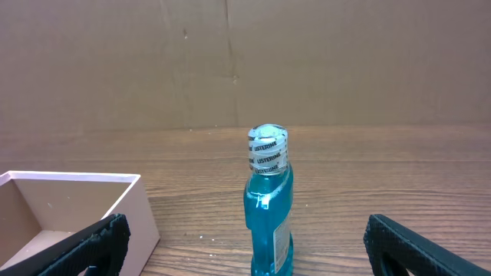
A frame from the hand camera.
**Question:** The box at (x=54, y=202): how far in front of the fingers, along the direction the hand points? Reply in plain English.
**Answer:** To be level with the box at (x=54, y=202), the gripper must still advance 190 millimetres.

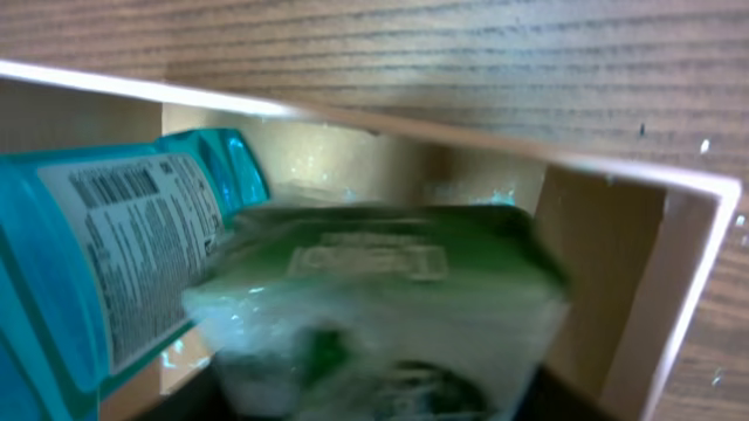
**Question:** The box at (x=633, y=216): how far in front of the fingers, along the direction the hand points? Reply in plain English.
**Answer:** To be level with the box at (x=633, y=216), the gripper must still advance 69 millimetres.

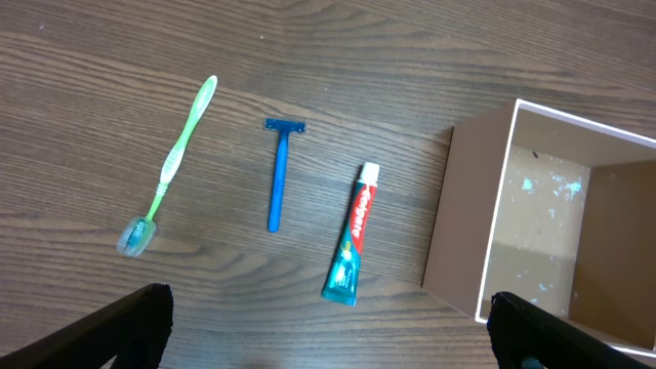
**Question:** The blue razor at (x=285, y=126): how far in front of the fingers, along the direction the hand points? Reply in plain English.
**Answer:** To be level with the blue razor at (x=285, y=126), the gripper must still advance 258 millimetres.

